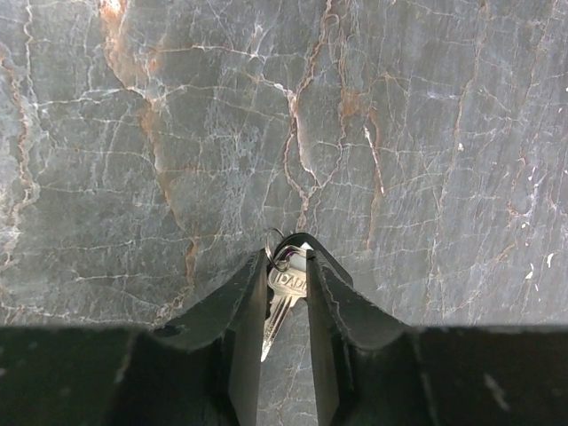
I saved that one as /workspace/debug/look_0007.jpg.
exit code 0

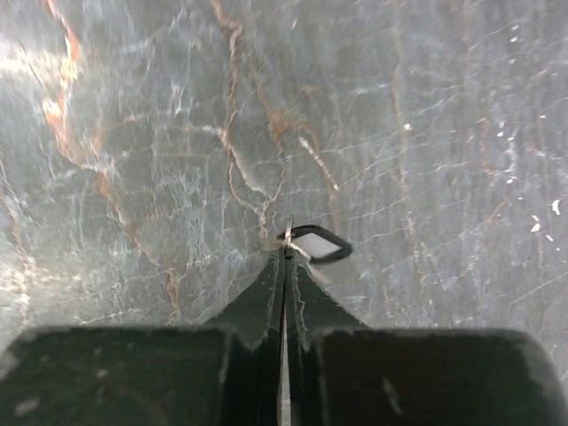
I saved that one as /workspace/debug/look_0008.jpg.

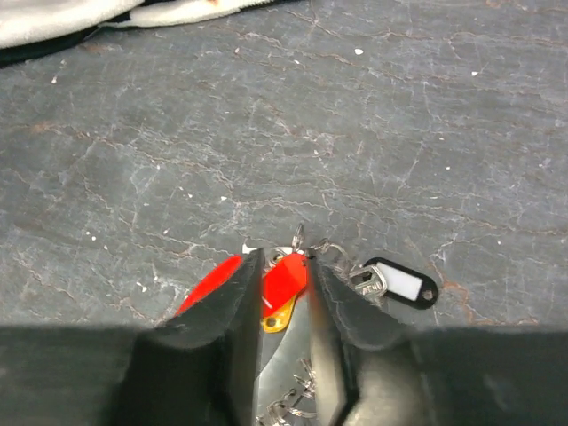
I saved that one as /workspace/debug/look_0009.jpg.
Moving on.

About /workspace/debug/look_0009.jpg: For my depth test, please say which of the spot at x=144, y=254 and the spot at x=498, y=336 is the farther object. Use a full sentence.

Comparing how far the spot at x=144, y=254 and the spot at x=498, y=336 are from the camera, the farther is the spot at x=144, y=254.

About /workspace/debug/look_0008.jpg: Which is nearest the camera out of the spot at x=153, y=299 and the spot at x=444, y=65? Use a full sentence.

Looking at the spot at x=153, y=299 and the spot at x=444, y=65, the camera sits closer to the spot at x=153, y=299.

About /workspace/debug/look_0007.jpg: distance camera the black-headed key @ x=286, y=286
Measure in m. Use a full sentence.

Along the camera's viewing axis, the black-headed key @ x=286, y=286 is 0.158 m out.

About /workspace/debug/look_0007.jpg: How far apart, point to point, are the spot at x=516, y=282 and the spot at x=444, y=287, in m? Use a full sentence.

distance from the spot at x=516, y=282 to the spot at x=444, y=287 is roughly 0.076 m

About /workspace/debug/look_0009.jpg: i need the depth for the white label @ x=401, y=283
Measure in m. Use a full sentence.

Seen from the camera, the white label @ x=401, y=283 lies at a depth of 0.243 m.

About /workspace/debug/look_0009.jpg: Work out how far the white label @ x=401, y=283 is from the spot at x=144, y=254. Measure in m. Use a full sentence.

The real-world distance between the white label @ x=401, y=283 and the spot at x=144, y=254 is approximately 0.178 m.

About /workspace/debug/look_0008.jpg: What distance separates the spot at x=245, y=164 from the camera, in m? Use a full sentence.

Looking through the camera, the spot at x=245, y=164 is about 0.176 m away.

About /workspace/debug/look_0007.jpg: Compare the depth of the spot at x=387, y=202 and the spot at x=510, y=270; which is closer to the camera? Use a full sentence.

Of the spot at x=387, y=202 and the spot at x=510, y=270, the one in front from the camera's view is the spot at x=387, y=202.

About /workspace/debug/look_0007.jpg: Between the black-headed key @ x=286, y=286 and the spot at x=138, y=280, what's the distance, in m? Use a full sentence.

The distance of the black-headed key @ x=286, y=286 from the spot at x=138, y=280 is about 0.058 m.

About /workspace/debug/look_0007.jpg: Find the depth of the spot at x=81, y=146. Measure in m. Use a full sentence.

The spot at x=81, y=146 sits 0.116 m from the camera.

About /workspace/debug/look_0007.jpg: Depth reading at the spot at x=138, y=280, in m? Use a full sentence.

The spot at x=138, y=280 has a depth from the camera of 0.132 m.

